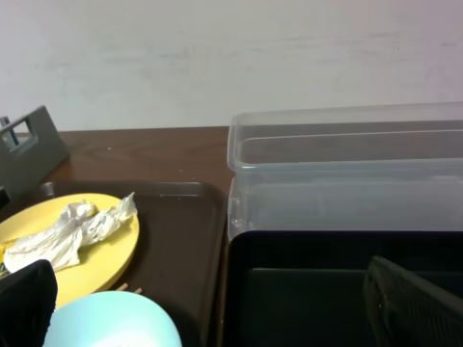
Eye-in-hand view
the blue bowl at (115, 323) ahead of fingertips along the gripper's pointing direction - 10.2 cm.
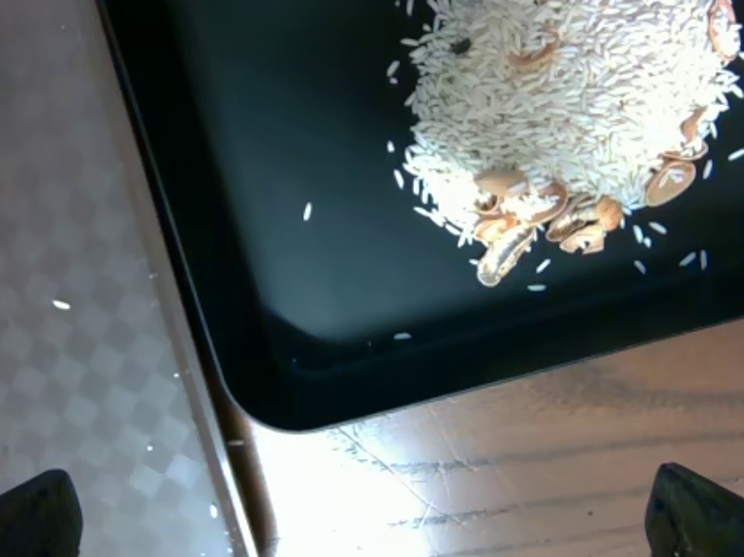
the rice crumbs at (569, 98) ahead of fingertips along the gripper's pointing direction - 14.9 cm.
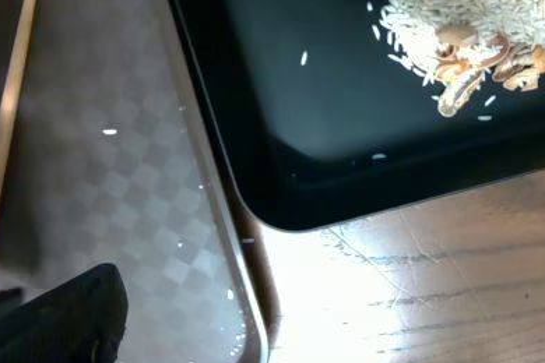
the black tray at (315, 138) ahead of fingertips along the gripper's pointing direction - 13.6 cm.
